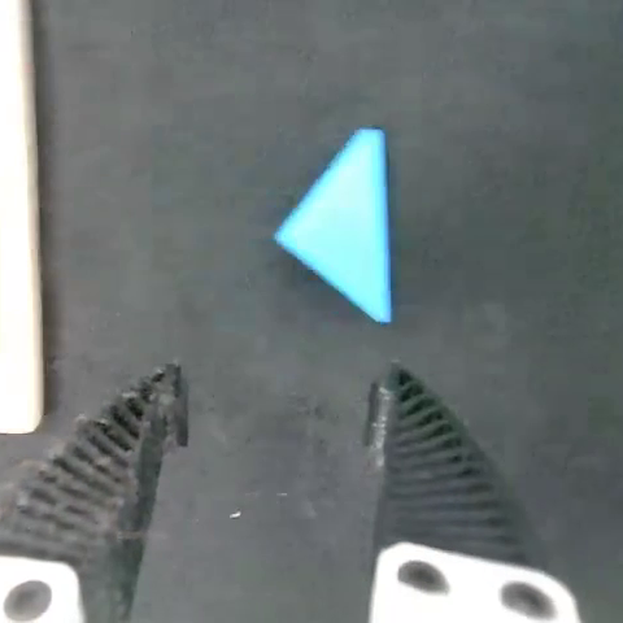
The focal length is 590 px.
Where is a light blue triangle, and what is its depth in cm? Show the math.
Pixel: (334, 232)
Opposite edges: (279, 229), (386, 225)
Apparent span = √((386 - 279)² + (229 - 225)²) = 107 px
Actual span ≈ 2.7 cm
Depth = focal length × actual span / apparent span = 590 × 2.7 / 107 = 14.9 cm
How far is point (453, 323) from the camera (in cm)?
16.2
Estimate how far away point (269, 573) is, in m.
0.18
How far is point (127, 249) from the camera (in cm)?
15.6
